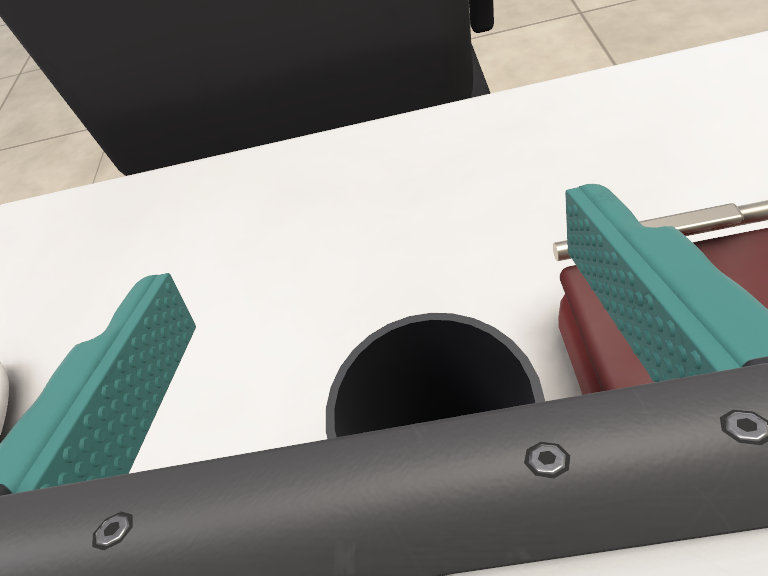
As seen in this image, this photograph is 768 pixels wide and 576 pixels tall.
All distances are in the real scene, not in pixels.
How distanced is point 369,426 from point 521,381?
0.290ft

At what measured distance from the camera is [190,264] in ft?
1.61

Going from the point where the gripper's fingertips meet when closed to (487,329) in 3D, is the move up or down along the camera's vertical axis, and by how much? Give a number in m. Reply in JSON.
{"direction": "down", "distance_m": 0.026}

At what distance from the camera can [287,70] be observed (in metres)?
0.62

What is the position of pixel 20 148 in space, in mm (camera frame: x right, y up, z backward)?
(-1429, 549, -2108)

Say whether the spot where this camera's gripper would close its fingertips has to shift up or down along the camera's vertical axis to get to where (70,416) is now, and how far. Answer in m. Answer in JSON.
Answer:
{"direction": "down", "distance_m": 0.033}

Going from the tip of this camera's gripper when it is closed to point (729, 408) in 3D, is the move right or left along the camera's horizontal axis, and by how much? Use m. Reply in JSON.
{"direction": "right", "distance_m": 0.042}

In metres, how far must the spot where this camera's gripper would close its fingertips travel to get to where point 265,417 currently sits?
0.27

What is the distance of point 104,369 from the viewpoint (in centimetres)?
11.7

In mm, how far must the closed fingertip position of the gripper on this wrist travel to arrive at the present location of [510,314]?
266

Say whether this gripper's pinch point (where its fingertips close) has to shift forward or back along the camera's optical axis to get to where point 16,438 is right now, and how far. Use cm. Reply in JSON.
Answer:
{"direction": "back", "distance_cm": 5.1}

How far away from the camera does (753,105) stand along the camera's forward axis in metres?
0.47

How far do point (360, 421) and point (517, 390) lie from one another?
0.262ft

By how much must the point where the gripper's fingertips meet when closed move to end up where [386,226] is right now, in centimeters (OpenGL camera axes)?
(0.7, 4.7, -32.1)

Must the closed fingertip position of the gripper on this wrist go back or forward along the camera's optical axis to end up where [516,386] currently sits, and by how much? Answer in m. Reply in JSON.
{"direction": "forward", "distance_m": 0.102}

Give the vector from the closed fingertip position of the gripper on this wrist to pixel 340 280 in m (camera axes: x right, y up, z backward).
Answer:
(-0.032, -0.001, -0.295)

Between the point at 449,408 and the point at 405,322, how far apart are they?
0.327 feet

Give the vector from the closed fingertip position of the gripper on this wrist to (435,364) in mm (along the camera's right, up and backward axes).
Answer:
(32, -48, -135)

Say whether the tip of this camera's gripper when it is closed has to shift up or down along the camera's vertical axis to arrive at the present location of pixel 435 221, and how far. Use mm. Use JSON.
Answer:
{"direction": "up", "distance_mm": 50}

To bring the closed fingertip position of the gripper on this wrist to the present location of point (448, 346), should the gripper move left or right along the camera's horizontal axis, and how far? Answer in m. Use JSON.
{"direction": "right", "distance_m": 0.037}
